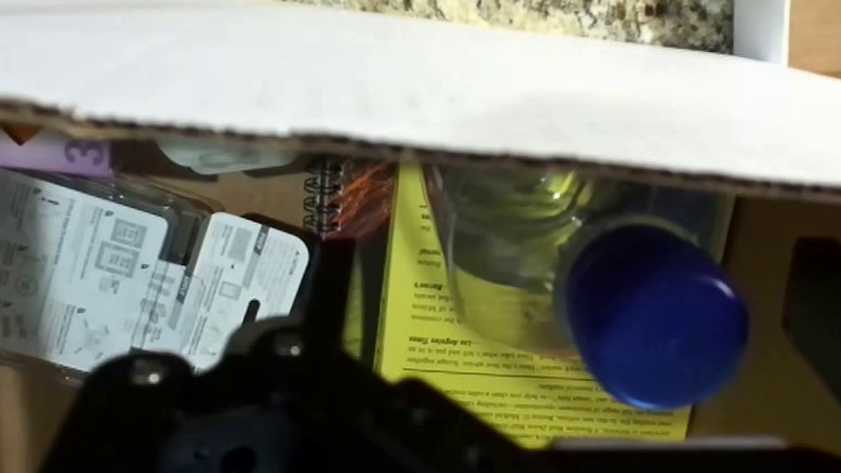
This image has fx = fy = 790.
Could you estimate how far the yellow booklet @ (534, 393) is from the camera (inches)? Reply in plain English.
The range from the camera to the yellow booklet @ (534, 393) is 13.6 in.
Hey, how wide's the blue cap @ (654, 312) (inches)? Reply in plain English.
The real-world width of the blue cap @ (654, 312) is close to 1.1 in.
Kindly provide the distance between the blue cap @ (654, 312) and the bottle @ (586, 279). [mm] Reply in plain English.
The estimated distance from the bottle @ (586, 279) to the blue cap @ (654, 312) is 15 mm.
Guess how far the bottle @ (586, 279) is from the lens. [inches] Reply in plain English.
From where the picture was taken, the bottle @ (586, 279) is about 5.7 in away.
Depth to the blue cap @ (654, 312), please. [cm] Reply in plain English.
From the viewpoint of this photo, the blue cap @ (654, 312) is 13.5 cm away.
